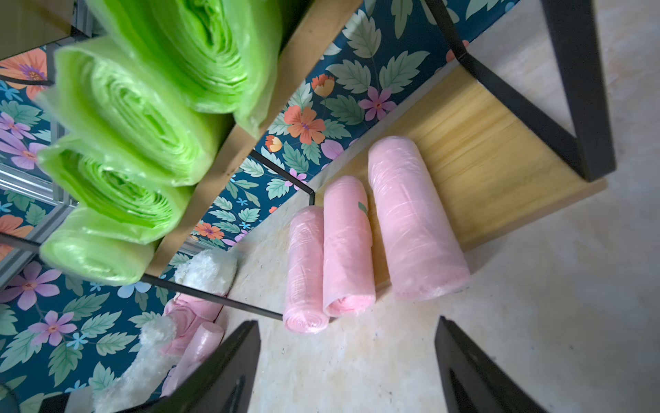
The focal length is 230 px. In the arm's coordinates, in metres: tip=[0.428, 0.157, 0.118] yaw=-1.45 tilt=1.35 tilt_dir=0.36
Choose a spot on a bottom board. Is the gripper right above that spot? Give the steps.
Bottom board: pixel (482, 150)
Going straight down, the gripper lands at: (465, 375)
Error right in the image ≈ 0.075 m
Error up in the image ≈ 0.140 m
Image right, in the arm's axes = (cos(yaw), sin(yaw)) = (cos(-1.45), sin(-1.45)) = (0.121, -0.993)
Image up, in the arm's axes = (-sin(yaw), cos(yaw)) = (0.993, 0.121)
Move = error right × image right + error up × image up = 0.075 × (0.121, -0.993) + 0.140 × (0.993, 0.121) = (0.148, -0.058) m
Target = tip + move = (0.428, 0.157) + (0.148, -0.058) = (0.576, 0.099) m
Distance to move = √(0.148² + (-0.058)²) = 0.159 m
Lined up (within 0.02 m)? 0.159 ≥ 0.02, so no
